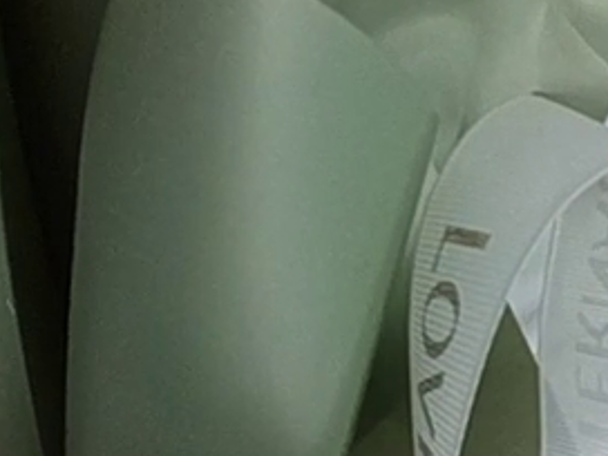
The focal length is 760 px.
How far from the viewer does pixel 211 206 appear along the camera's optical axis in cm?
7.3

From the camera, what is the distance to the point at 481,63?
12.1 cm

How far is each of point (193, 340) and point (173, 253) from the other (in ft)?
0.033

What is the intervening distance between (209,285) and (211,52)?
2.3 centimetres

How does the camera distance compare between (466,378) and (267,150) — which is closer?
(267,150)

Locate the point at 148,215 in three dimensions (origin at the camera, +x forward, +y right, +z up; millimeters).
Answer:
(73, -15, 1)

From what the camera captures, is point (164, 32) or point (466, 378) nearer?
point (164, 32)

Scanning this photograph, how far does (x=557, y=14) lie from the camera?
0.423ft

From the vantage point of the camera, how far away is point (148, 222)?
73 millimetres

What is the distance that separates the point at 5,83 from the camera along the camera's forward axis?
0.285ft

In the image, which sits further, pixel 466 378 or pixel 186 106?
pixel 466 378

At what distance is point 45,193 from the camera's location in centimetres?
9.0

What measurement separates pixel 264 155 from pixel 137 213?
0.014 metres

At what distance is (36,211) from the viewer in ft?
0.298

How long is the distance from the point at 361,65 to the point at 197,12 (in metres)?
0.018

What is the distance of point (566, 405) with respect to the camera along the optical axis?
4.62 inches

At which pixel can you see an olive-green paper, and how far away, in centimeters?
[298, 45], 6.8 centimeters

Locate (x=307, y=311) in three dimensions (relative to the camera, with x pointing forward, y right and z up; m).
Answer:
(0.081, 0.000, -0.009)
